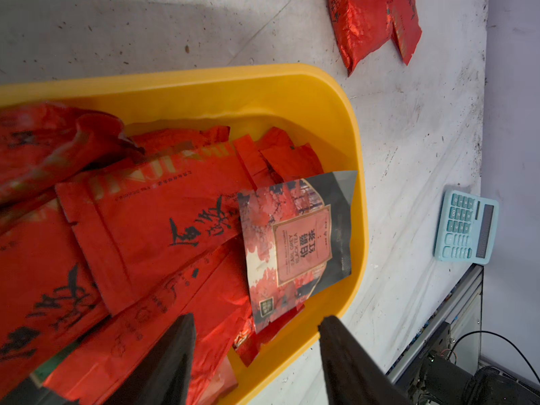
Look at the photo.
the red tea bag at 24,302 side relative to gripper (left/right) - Left
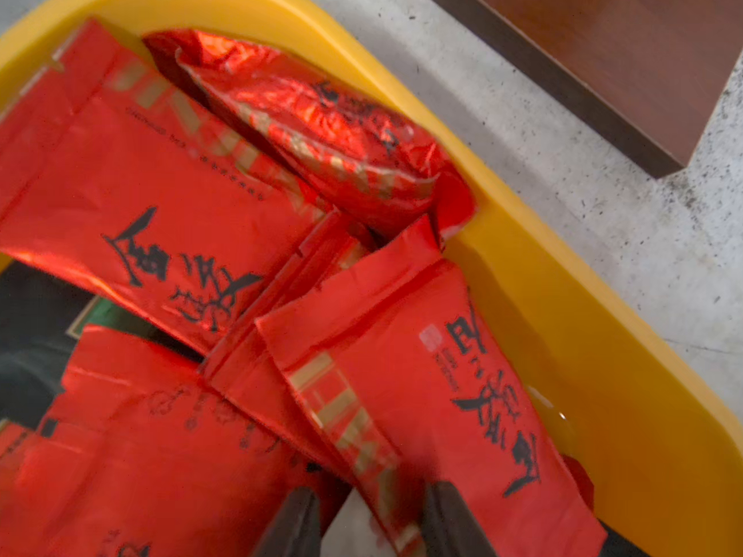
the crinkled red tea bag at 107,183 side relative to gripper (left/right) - Left
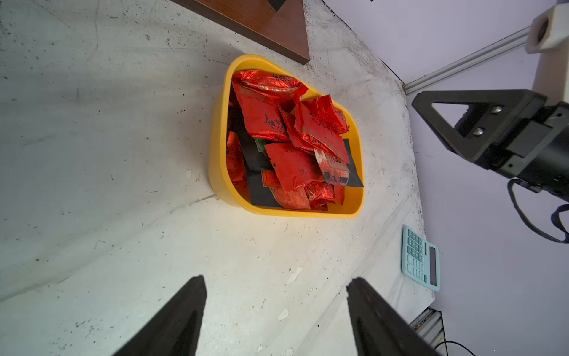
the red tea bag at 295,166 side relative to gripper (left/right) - Right
